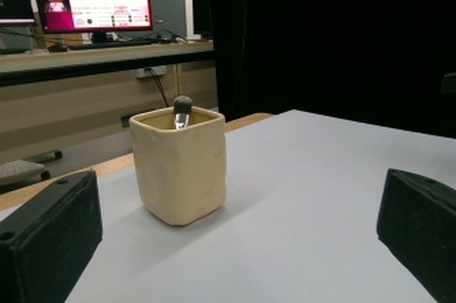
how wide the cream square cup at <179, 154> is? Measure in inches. approx. 3.8 in
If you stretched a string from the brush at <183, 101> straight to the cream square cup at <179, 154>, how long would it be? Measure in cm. approx. 8.9 cm
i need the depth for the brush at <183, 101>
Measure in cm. approx. 34.0 cm
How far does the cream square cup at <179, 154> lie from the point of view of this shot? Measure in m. approx. 0.277 m
